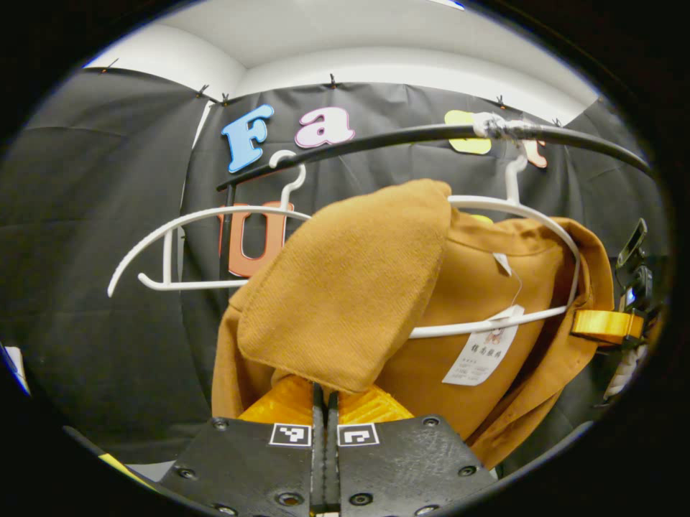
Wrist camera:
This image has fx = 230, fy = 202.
point column 438, row 333 camera distance: 13.0 cm.
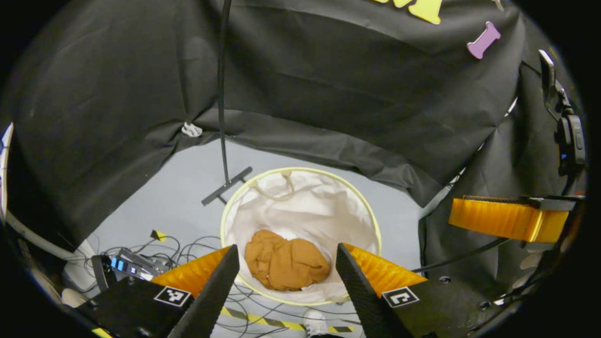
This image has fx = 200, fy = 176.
point column 177, row 193 camera distance: 86.3 cm.
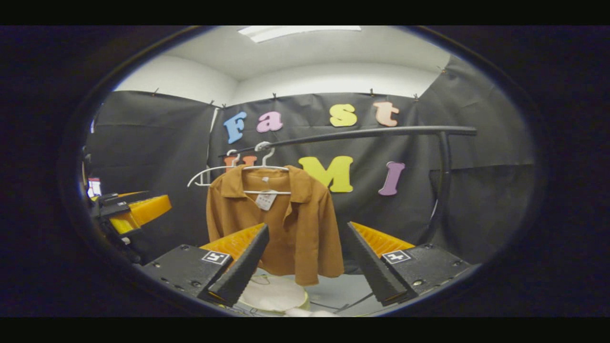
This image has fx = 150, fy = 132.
the shirt located at column 276, row 223 camera distance: 45.1 cm.
